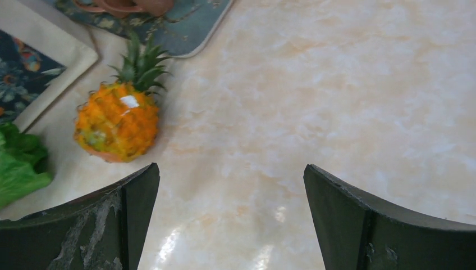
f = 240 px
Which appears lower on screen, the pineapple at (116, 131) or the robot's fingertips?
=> The robot's fingertips are lower in the camera image.
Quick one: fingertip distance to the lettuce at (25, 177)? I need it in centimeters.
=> Distance from the claw tips to the lettuce at (25, 177) is estimated at 39.2 centimeters.
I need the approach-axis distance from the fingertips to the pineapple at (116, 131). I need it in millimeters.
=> The gripper's remaining advance to be level with the pineapple at (116, 131) is 113 millimeters.
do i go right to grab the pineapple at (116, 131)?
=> No
